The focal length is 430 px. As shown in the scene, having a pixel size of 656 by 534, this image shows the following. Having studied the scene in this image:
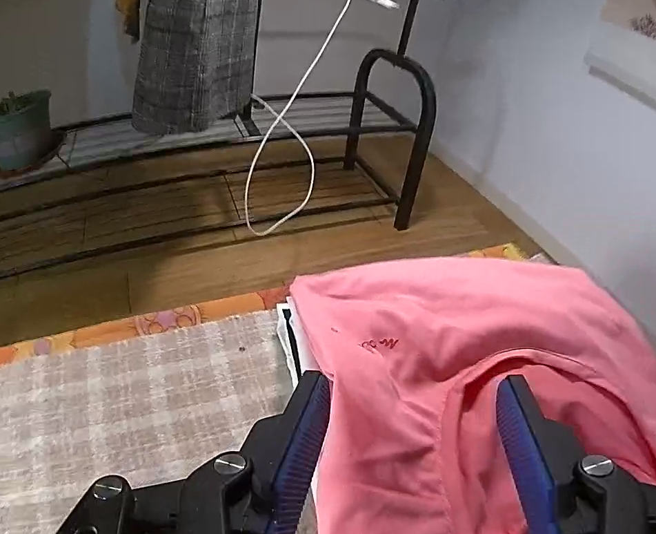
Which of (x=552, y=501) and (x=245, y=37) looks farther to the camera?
(x=245, y=37)

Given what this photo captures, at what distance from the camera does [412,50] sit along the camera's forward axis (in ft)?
4.105

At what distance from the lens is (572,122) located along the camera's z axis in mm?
845

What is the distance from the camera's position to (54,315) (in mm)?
741

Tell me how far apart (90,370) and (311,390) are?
0.252 meters

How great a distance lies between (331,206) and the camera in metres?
1.103

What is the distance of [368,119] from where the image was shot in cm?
113.4

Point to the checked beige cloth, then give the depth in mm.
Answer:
[64,427], 240 mm

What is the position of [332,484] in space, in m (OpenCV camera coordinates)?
(-0.001, 0.095, 0.170)

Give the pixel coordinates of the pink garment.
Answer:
[464,413]

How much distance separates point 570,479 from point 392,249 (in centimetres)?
94.5

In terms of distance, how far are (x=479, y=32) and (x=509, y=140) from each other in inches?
14.41

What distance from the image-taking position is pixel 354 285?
290mm

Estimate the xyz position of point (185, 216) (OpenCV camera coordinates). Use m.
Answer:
(-0.357, -0.124, 1.013)

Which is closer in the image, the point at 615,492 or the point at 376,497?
the point at 615,492

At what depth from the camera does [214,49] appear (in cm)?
56.2

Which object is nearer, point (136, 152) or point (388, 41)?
point (136, 152)

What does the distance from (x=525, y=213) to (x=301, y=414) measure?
1.103 meters

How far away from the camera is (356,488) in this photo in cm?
16.8
